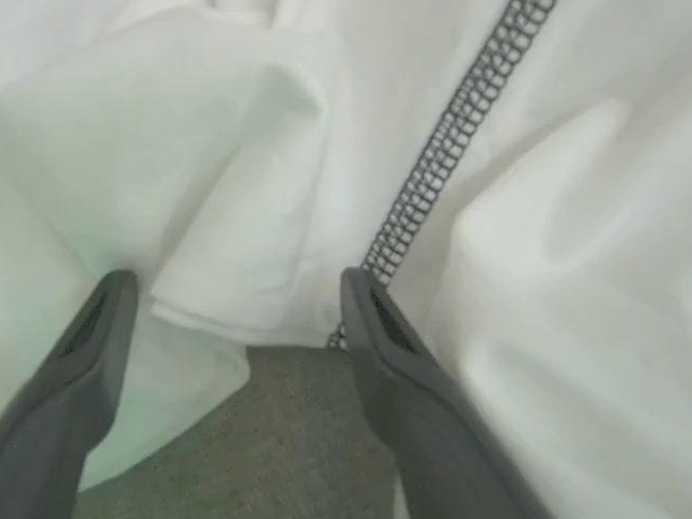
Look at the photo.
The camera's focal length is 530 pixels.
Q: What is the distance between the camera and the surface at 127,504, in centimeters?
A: 9.8cm
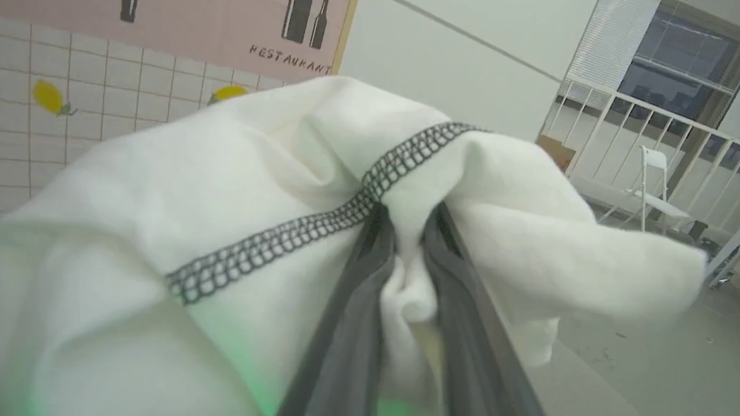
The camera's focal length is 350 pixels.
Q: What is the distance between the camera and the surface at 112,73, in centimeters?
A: 59.1cm
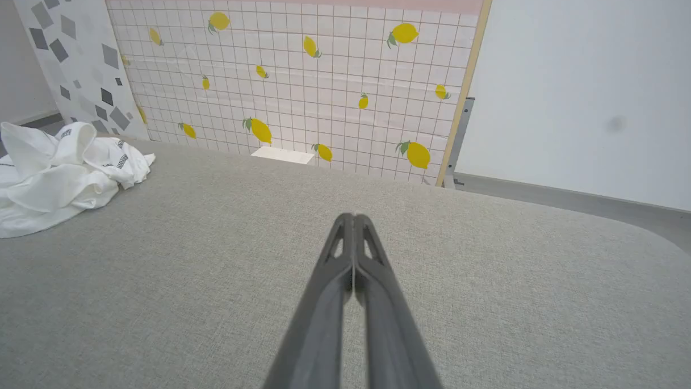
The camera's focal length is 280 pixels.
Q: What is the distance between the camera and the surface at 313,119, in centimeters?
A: 97.1cm
